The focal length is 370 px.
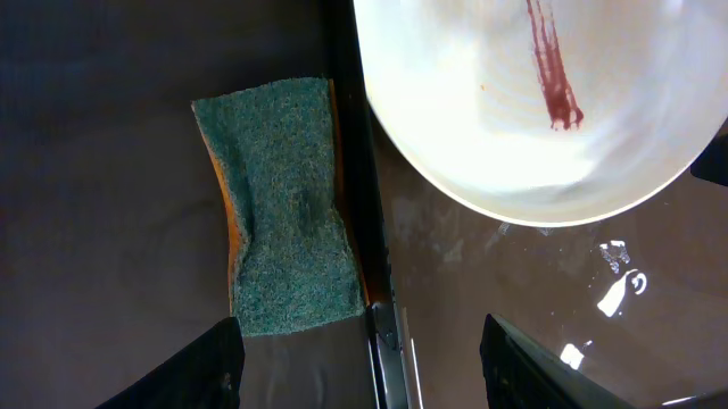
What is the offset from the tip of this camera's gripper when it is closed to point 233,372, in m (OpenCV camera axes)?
(-0.030, 0.007, -0.007)

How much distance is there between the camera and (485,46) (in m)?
0.174

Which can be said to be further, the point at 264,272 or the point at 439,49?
the point at 439,49

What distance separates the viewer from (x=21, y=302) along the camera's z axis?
0.151m

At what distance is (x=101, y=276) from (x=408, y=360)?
0.141m

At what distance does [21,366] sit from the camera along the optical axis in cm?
15.2

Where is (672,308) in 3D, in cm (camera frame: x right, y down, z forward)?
(16.6, 5.5, 19.6)

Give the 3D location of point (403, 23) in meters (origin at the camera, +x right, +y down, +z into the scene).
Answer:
(0.017, -0.080, 0.162)

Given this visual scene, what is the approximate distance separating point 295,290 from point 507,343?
85 mm

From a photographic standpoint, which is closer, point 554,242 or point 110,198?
point 110,198

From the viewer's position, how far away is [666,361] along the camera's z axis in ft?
0.645

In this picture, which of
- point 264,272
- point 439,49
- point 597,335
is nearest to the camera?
point 264,272

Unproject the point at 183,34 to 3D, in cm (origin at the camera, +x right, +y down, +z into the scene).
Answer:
(-7.7, -7.3, 15.7)

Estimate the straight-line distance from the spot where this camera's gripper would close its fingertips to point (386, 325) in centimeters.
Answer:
6.8

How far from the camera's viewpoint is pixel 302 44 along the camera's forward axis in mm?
164

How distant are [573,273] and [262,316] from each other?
0.153 meters

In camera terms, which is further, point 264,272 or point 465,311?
point 465,311

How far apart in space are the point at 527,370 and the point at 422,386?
0.398ft

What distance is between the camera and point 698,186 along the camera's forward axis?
0.196 meters

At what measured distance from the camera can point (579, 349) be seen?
0.189 m

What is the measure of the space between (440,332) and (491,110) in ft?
0.358

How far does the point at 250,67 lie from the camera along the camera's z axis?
161 mm

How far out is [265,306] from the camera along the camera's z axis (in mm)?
141

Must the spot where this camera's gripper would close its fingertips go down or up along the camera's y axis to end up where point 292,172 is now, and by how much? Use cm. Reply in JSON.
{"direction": "up", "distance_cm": 4.6}

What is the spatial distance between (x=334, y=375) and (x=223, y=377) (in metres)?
0.099

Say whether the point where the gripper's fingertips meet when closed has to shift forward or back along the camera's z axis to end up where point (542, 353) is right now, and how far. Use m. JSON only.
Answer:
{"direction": "back", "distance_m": 0.024}

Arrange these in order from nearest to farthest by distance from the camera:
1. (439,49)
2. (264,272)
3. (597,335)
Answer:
(264,272) < (439,49) < (597,335)
